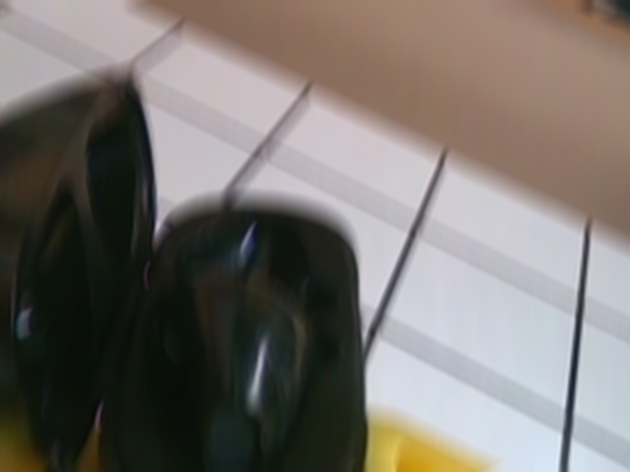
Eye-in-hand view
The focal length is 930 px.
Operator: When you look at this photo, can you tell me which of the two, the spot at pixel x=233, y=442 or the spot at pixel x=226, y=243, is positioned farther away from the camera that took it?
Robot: The spot at pixel x=226, y=243
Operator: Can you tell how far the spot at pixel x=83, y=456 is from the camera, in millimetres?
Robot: 73 mm
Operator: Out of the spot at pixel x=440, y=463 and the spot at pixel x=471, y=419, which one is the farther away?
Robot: The spot at pixel x=471, y=419
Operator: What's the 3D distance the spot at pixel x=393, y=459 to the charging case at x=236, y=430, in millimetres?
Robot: 21 mm
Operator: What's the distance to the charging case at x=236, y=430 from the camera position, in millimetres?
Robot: 65 mm
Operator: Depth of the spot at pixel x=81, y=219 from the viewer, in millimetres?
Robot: 78 mm
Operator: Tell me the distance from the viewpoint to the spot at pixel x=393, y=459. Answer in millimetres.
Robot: 82 mm
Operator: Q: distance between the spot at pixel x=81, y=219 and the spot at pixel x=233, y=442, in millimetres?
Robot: 24 mm
